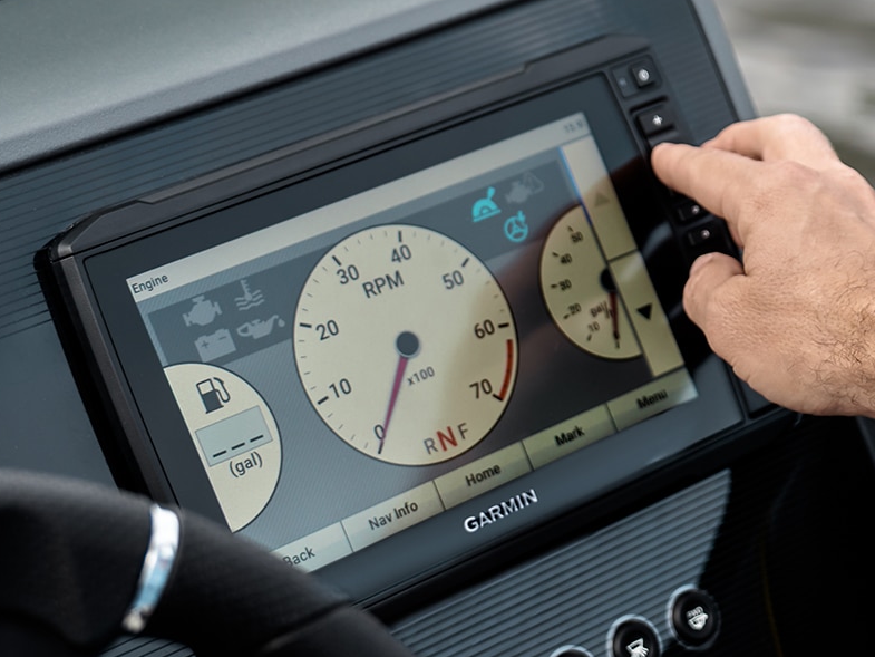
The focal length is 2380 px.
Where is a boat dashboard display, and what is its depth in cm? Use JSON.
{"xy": [398, 321], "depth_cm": 92.3}
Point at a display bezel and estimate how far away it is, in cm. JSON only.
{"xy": [322, 185], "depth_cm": 91.7}
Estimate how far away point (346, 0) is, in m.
0.976
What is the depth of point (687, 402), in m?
0.980
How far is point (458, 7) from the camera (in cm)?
98.0
